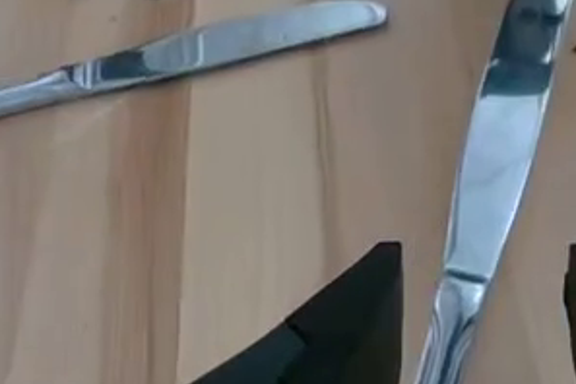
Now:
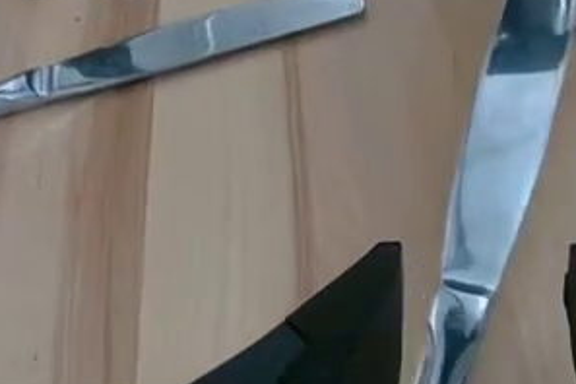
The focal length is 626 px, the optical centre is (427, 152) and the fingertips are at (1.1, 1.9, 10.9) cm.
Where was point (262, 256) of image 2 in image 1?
[293, 249]
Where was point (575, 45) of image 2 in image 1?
[558, 72]
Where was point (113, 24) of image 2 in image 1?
[150, 24]
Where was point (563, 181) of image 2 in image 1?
[561, 184]
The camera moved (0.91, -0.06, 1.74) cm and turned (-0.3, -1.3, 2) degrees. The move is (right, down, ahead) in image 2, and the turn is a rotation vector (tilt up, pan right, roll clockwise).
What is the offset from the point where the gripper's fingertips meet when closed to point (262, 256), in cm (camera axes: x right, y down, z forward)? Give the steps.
Match in image 1: (293, 249)
Lens distortion: small
With the camera's turn undone = (293, 249) rotated by (0.3, 1.3, -2) degrees = (311, 250)
Shift in x = 311 - 262 = 49 px
Pixels from centre = 311 - 427 = -116 px
Depth = (focal length * move right - pixels from centre * move ahead) / shift = (626 * 0.91 - (-116) * 1.74) / 49 = (569.66 - (-201.84)) / 49 = 771.5 / 49 = 15.7 cm
Right of the camera = (x - centre x) * depth / focal length = (262 - 427) * 15.7 / 626 = -4.1 cm
Down from the camera = (y - centre y) * depth / focal length = (256 - 152) * 15.7 / 626 = 2.6 cm
Offset = (right, down, depth) - fingertips = (-4.1, 2.6, 15.7) - (1.1, 1.9, 10.9) = (-5.2, 0.7, 4.8) cm
If I closed now, would that point be between the fingertips? no
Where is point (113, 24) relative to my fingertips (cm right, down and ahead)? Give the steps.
Match in image 1: (150, 24)
Lens distortion: small
With the camera's turn undone = (150, 24) rotated by (0.3, 1.3, -2) degrees = (162, 31)
Shift in x = 162 - 113 = 49 px
Pixels from centre = 162 - 427 = -265 px
Depth = (focal length * move right - pixels from centre * move ahead) / shift = (626 * 0.91 - (-265) * 1.74) / 49 = (569.66 - (-461.1)) / 49 = 1030.76 / 49 = 21.0 cm
Right of the camera = (x - centre x) * depth / focal length = (113 - 427) * 21.0 / 626 = -10.5 cm
Down from the camera = (y - centre y) * depth / focal length = (24 - 152) * 21.0 / 626 = -4.3 cm
Offset = (right, down, depth) - fingertips = (-10.5, -4.3, 21.0) - (1.1, 1.9, 10.9) = (-11.6, -6.2, 10.1) cm
If I closed now, would that point be between the fingertips? no
